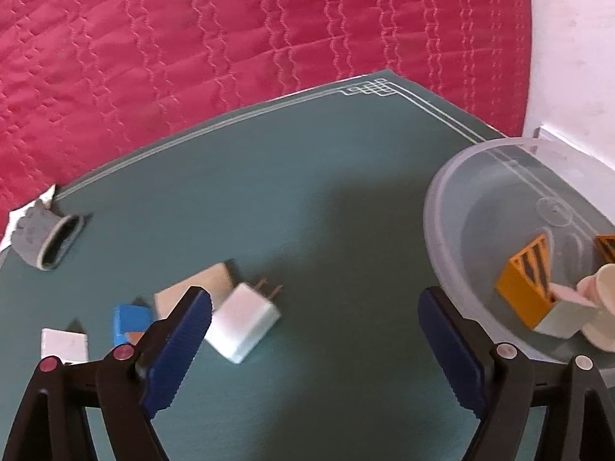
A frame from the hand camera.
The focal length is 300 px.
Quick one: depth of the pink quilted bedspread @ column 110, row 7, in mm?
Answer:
Its depth is about 294 millimeters.
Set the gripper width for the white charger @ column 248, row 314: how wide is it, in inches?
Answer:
It measures about 1.3 inches.
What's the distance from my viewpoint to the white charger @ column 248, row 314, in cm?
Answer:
I'd estimate 16.7 centimeters.
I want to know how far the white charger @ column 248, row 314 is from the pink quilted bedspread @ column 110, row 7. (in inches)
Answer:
Estimated: 18.3 inches.
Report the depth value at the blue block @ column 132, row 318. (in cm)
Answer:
Roughly 18.1 centimeters.
